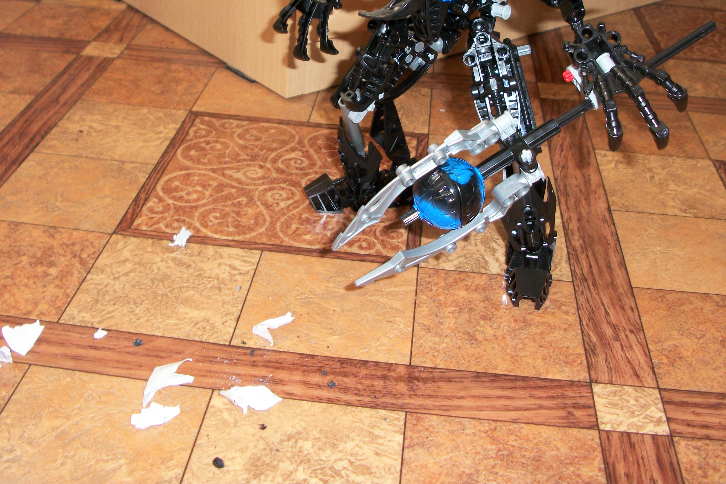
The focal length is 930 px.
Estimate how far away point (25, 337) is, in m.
0.425
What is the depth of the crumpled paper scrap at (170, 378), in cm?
40.6
